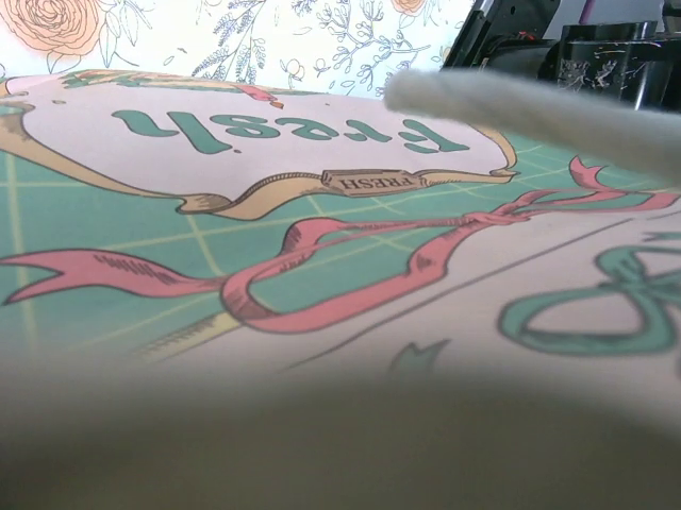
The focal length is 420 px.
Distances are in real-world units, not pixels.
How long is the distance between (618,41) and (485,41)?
11.5 centimetres

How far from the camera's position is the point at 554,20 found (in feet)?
1.25

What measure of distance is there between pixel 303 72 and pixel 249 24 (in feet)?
0.14

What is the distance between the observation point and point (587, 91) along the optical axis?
10.40 inches

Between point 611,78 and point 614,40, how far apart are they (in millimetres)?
21

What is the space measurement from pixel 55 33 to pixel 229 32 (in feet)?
0.28

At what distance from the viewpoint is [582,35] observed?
0.26 metres

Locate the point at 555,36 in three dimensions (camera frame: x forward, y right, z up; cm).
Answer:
(38.6, 20.9, 20.8)

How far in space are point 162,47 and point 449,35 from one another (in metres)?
0.22

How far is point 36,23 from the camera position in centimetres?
18.5

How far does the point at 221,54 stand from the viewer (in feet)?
0.77

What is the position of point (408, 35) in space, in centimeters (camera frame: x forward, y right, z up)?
(30.1, 5.5, 16.2)

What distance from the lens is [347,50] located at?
278 mm

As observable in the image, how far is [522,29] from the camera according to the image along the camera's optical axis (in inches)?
14.20

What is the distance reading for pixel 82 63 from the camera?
7.83 inches

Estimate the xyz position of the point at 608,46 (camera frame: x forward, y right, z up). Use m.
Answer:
(0.250, 0.167, 0.129)

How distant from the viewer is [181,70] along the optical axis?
22.5 centimetres

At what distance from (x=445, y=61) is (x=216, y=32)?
18.6 cm
